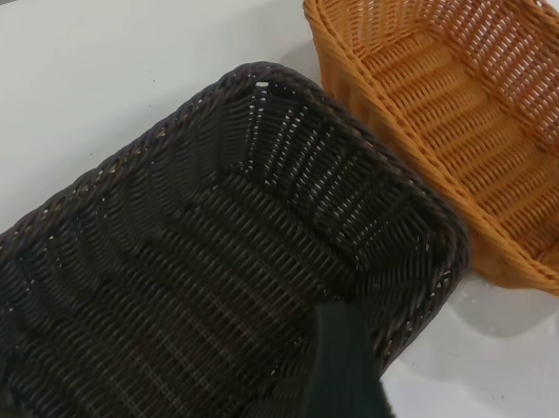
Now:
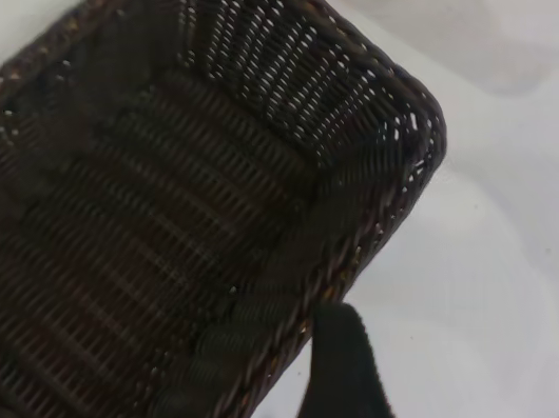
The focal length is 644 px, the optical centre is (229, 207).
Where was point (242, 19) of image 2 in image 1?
[298, 138]
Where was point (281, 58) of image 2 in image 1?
[329, 173]
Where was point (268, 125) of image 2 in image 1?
[314, 229]
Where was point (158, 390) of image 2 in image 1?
out of view
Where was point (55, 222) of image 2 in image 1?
[124, 296]
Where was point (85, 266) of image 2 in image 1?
[147, 337]
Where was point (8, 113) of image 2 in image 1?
[103, 200]
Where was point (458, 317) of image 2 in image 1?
out of view
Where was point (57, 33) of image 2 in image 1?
[149, 139]
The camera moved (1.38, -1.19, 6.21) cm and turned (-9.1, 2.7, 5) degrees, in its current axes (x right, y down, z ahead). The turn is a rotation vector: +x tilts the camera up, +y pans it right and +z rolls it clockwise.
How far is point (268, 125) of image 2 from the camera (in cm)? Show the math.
In image 1: (314, 229)
Lens distortion: small
With the camera's turn undone = (314, 229) rotated by (9.1, -2.7, -5) degrees = (281, 120)
Parallax in x = 281 − 268 = 13 px
Pixels from centre = 281 − 229 = 52 px
Depth = (focal length × move right − pixels from centre × move ahead) ÷ parallax = (644 × 1.38 − 52 × 6.21) ÷ 13 = (888.72 − 322.92) ÷ 13 = 565.8 ÷ 13 = 43.5 cm
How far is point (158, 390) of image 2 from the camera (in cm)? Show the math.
In image 1: out of view, so can't triangulate
Depth by eye ≈ 37.4 cm
